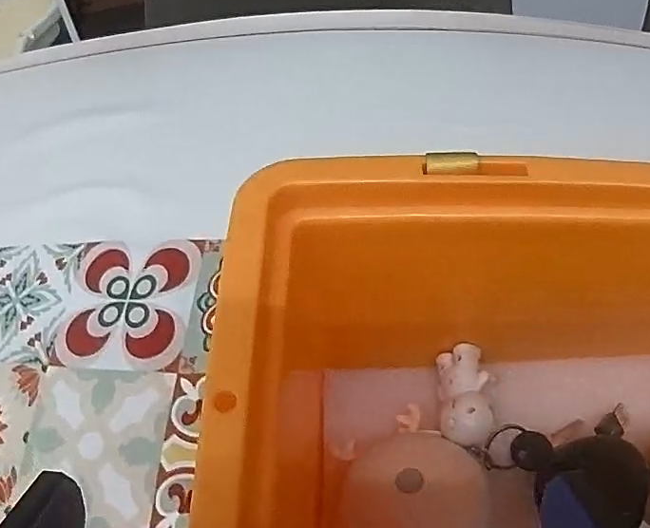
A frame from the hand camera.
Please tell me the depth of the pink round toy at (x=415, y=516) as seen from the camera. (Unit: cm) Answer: 22.8 centimetres
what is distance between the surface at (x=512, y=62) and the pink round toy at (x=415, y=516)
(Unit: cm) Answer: 41.3 centimetres
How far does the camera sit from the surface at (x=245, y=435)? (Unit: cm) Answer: 15.8 centimetres
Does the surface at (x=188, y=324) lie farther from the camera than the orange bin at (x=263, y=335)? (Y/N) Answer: Y
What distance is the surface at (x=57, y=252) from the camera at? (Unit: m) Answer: 0.398 metres
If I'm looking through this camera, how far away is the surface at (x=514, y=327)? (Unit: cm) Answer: 27.2 centimetres
